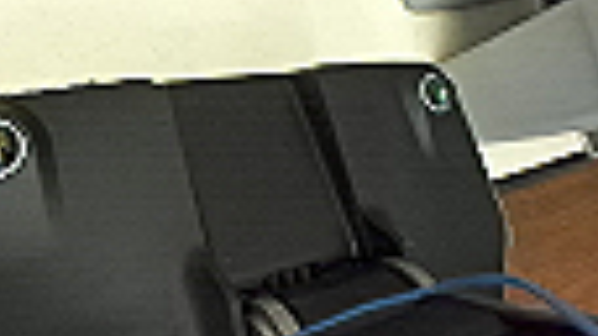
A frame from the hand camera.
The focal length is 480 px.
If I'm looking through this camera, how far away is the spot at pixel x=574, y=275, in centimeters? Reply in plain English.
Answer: The spot at pixel x=574, y=275 sits 122.1cm from the camera.
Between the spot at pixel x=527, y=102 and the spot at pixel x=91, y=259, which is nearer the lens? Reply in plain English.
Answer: Between the spot at pixel x=527, y=102 and the spot at pixel x=91, y=259, the nearer to the camera turns out to be the spot at pixel x=91, y=259.
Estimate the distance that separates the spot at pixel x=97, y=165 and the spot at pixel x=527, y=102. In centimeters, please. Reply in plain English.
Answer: As the crow flies, the spot at pixel x=97, y=165 to the spot at pixel x=527, y=102 is 75.4cm.
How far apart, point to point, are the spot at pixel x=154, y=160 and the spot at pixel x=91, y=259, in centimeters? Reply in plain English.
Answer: The direct distance between the spot at pixel x=154, y=160 and the spot at pixel x=91, y=259 works out to 11.1cm.
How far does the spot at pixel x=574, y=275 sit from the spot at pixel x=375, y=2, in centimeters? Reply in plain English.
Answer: The vector from the spot at pixel x=375, y=2 to the spot at pixel x=574, y=275 has a length of 81.4cm.
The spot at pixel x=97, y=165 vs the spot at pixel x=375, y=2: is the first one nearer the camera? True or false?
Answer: true
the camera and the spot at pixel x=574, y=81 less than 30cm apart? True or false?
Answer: false
